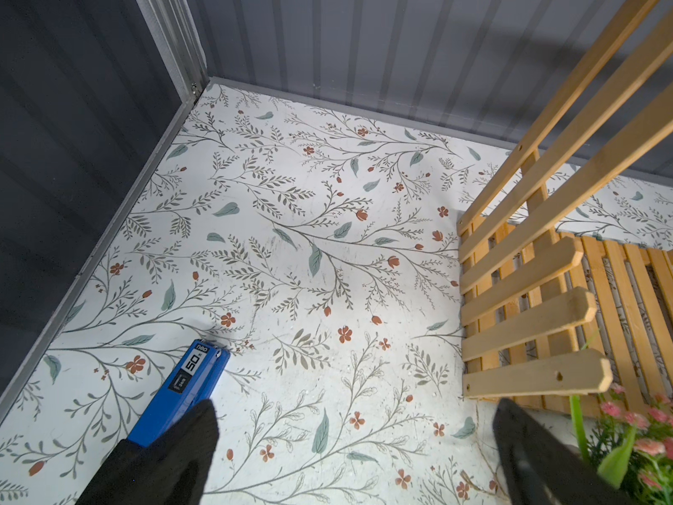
How much greater is the camera distance to the surface at <188, 399> than to the surface at <655, 461>?
Answer:
105 mm.
Tell me the distance between the camera and the surface at <195, 179>.
Answer:
386 mm.
please estimate depth for the surface at <75, 391>
Answer:
280 mm.
Do you think the surface at <147, 136> or the surface at <309, 284> is closer to the camera?
Answer:
The surface at <309, 284>.
Please compute the straight-line distance between the surface at <309, 284> and the surface at <75, 391>.
Answer:
235 mm.
Estimate the camera's range to the surface at <307, 277>.
Answer:
338 mm.
Q: distance between the surface at <307, 277> and the surface at <188, 399>?
Answer:
156 mm.
